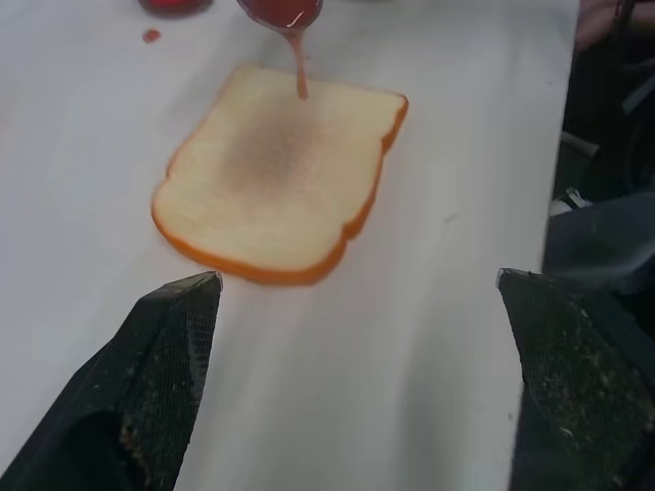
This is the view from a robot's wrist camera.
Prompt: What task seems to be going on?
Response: Pouring red sauce onto bread

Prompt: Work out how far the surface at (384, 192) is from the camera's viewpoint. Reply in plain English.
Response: Maybe 20.8cm.

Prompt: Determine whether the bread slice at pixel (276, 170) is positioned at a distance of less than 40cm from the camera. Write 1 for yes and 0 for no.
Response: 1

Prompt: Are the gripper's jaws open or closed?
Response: Open

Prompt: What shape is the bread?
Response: The bread is roughly square, with rounded corners and notched sides.

